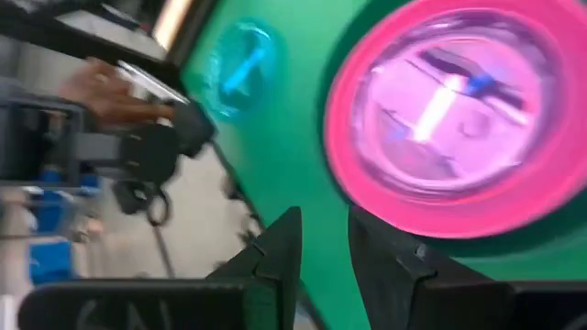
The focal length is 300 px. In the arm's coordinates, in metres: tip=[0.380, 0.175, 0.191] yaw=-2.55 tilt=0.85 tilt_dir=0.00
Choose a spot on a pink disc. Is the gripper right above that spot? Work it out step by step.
Pink disc: pixel (455, 122)
Going straight down, the gripper lands at: (446, 204)
Gap right in the image ≈ 0.003 m
Gap up in the image ≈ 0.062 m
Image right, in the arm's axes = (cos(yaw), sin(yaw)) = (cos(-2.55), sin(-2.55)) = (-0.830, -0.558)
Image up, in the arm's axes = (-sin(yaw), cos(yaw)) = (0.558, -0.830)
Move = gap right · image right + gap up · image up = 0.003 · (-0.830, -0.558) + 0.062 · (0.558, -0.830) = (0.032, -0.053) m
New position = tip + move = (0.380, 0.175) + (0.032, -0.053) = (0.412, 0.122) m
Length of the move = √(0.032² + (-0.053)²) = 0.062 m
Lined up (within 0.02 m)? 0.062 ≥ 0.02, so no
